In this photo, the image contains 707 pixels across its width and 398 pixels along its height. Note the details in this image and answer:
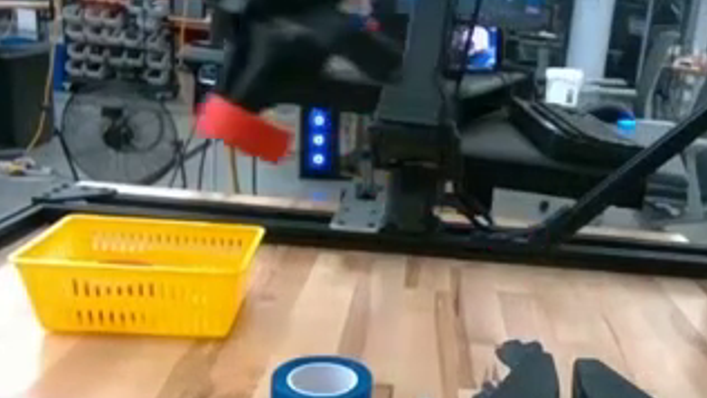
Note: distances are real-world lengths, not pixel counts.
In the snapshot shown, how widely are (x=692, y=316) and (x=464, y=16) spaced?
16.06 inches

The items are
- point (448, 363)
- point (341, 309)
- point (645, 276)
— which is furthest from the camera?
point (645, 276)

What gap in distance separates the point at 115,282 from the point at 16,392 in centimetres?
11.3

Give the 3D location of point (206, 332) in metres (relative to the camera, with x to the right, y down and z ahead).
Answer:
(-0.120, 0.114, 0.640)

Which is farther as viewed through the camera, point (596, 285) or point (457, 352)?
point (596, 285)

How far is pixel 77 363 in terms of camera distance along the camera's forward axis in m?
0.592

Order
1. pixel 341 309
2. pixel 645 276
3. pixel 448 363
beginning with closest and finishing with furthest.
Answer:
1. pixel 448 363
2. pixel 341 309
3. pixel 645 276

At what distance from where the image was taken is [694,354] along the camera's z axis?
63.7 centimetres

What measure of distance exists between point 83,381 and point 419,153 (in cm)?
38.4

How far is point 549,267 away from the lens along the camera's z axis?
892 mm

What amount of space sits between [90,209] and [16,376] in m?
0.398

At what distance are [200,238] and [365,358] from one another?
22.8 centimetres

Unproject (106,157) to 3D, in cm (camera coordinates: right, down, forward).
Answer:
(-109.9, -17.7, 362.9)

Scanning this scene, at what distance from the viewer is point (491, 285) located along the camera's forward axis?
811 millimetres

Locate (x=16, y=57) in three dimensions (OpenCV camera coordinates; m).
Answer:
(-1.583, -0.669, 3.949)

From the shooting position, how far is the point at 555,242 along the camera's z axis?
0.884 meters

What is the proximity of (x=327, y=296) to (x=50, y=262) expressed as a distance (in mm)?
254

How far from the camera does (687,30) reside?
4027 mm

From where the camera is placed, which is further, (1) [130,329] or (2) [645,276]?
(2) [645,276]

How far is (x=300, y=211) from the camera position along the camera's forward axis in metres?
0.954

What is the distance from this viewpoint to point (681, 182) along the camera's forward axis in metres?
0.997

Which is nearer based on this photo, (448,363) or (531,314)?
(448,363)

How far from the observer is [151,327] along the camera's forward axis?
640mm
